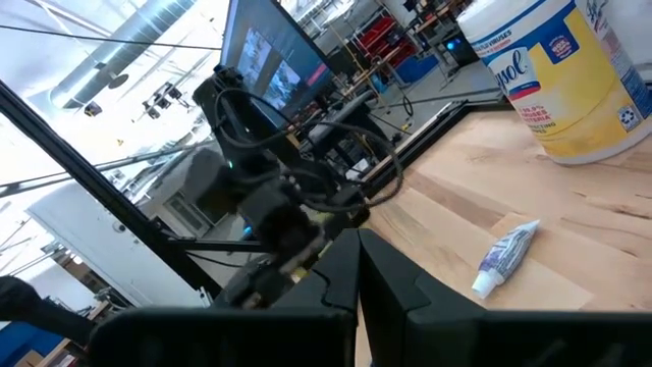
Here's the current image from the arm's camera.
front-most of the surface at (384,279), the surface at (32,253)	surface at (384,279)
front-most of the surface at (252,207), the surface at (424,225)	surface at (252,207)
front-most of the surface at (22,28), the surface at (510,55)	surface at (510,55)
